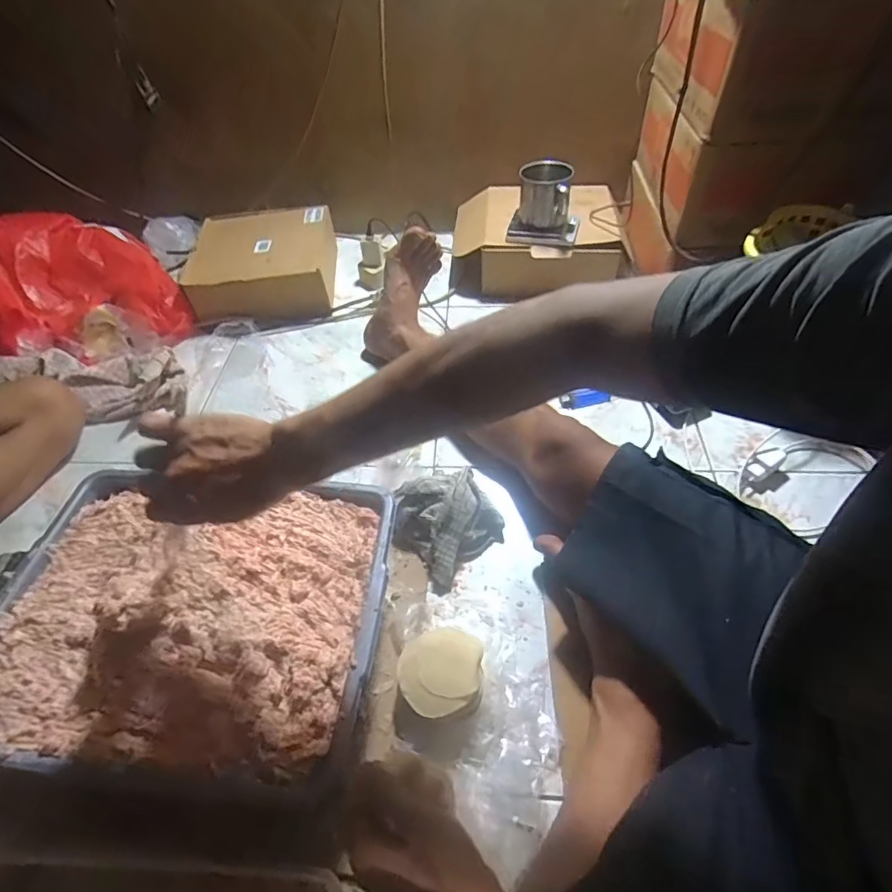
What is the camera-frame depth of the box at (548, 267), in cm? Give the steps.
Opposite edges: (452, 244), (623, 242)
Actual span parallel to the image plane ≈ 34.9 cm
Apparent span = √((623 − 452)² + (244 − 242)²) = 171 px
Focal length ≈ 510 px
Depth = focal length × actual span / apparent span = 510 × 34.9 / 171 = 104.1 cm
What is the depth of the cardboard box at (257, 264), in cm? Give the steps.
Opposite edges: (179, 273), (335, 273)
Actual span parallel to the image plane ≈ 31.8 cm
Apparent span = 335 − 179 = 156 px
Depth = focal length × actual span / apparent span = 510 × 31.8 / 156 = 104.0 cm
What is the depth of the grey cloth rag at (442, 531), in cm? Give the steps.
Opposite edges: (410, 480), (476, 559)
Actual span parallel to the image plane ≈ 13.3 cm
Apparent span = √((476 − 410)² + (559 − 480)²) = 103 px
Depth = focal length × actual span / apparent span = 510 × 13.3 / 103 = 65.9 cm
